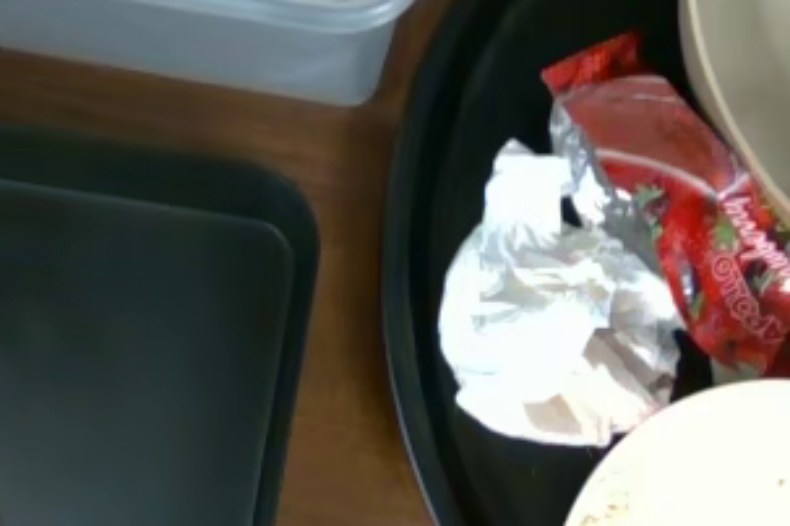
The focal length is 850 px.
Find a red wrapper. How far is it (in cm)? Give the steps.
Position in the image: (728, 256)
Edge pixels: (651, 231), (749, 175)
Apparent span = √((749 − 651)² + (231 − 175)²) = 113 px
Real span ≈ 3.4 cm
Depth = focal length × real span ÷ apparent span = 850 × 3.4 ÷ 113 = 25.6 cm
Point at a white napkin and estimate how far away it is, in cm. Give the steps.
Position in the image: (556, 318)
Edge pixels: (452, 267), (676, 346)
Apparent span = √((676 − 452)² + (346 − 267)²) = 238 px
Real span ≈ 7.3 cm
Depth = focal length × real span ÷ apparent span = 850 × 7.3 ÷ 238 = 26.1 cm
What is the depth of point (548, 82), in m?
0.267
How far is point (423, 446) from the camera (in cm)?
24.9
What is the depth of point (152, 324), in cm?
26.7
